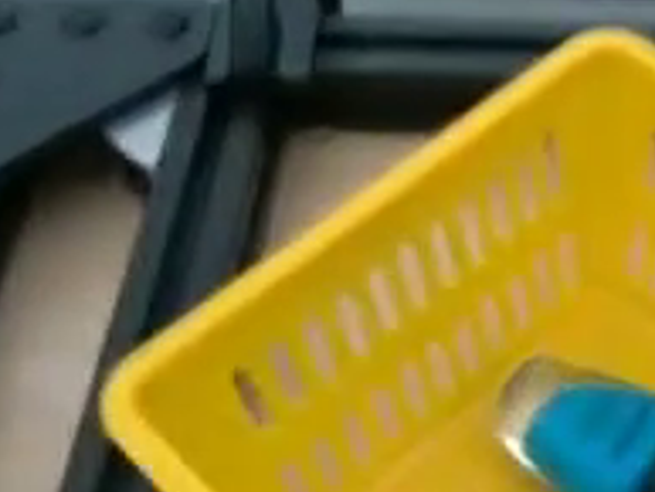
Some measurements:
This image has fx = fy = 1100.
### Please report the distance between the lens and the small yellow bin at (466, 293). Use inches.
8.1

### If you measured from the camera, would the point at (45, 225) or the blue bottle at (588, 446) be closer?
blue bottle at (588, 446)

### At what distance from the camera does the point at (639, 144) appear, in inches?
8.0

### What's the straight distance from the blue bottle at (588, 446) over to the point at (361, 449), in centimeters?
4.3

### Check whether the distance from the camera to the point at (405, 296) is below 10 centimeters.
No

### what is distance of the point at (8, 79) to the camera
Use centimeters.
26.5

